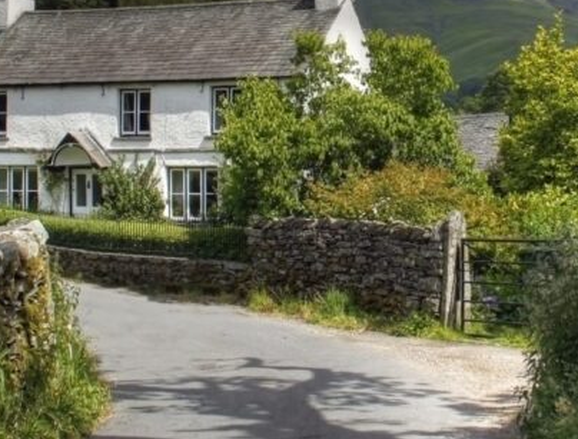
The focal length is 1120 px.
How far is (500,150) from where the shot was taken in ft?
111

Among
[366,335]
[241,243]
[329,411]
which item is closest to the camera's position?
[329,411]

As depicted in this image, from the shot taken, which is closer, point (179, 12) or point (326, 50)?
point (326, 50)

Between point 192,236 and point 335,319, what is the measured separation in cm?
642

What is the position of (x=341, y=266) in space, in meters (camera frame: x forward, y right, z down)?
(19.45, 0.91, 0.81)

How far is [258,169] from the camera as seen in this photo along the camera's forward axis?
23188 millimetres

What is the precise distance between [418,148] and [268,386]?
1179 cm

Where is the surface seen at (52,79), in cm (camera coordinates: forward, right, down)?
(3983, -834, -497)

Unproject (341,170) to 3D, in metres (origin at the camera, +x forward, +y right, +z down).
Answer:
(23.28, 1.09, -1.02)

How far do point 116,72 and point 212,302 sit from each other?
18.6 meters

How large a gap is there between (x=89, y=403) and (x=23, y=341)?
1.06 metres

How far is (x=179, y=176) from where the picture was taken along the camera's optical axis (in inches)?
1505

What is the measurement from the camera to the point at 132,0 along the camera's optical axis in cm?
7056

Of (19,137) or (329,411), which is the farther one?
(19,137)

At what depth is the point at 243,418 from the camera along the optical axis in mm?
11099

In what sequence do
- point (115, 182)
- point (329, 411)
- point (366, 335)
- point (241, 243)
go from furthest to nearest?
point (115, 182)
point (241, 243)
point (366, 335)
point (329, 411)

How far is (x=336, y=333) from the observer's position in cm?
1743

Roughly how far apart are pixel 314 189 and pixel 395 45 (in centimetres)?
499

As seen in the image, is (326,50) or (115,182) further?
(115,182)

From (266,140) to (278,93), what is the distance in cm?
214

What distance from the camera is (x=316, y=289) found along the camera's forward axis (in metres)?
20.0

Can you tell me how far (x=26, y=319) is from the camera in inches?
398

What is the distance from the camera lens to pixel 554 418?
8.34 meters
